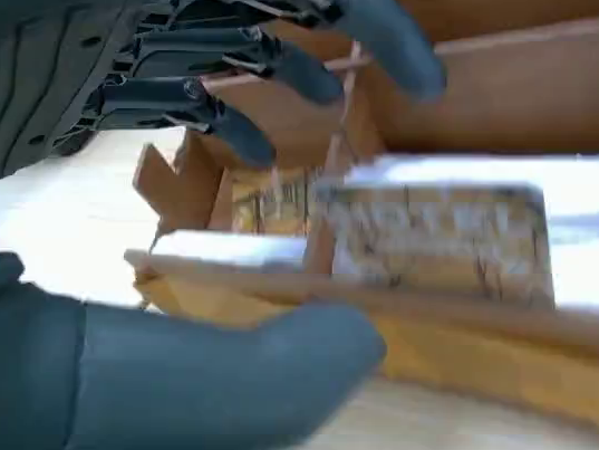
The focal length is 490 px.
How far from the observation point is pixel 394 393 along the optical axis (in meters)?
0.185

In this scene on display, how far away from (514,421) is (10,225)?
45.1cm

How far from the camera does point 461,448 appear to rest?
0.161 metres

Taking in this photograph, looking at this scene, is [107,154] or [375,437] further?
[107,154]

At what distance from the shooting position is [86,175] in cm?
45.4

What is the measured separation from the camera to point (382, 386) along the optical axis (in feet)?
0.622

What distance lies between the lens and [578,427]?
150 mm

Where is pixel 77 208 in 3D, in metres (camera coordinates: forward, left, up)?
(0.415, 0.186, 0.014)

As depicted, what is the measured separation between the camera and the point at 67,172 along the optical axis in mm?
481

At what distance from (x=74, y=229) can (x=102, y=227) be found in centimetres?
3.3

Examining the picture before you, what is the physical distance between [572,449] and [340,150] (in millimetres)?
129

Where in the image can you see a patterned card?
[443, 243]

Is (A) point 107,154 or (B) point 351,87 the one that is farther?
(A) point 107,154

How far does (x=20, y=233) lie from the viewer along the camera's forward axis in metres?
0.430

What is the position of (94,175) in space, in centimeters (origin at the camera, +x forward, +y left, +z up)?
(44.6, 18.4, 4.4)

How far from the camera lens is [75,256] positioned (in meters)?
0.363

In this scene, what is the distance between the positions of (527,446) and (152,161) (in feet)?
0.651

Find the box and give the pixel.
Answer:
[517, 344]
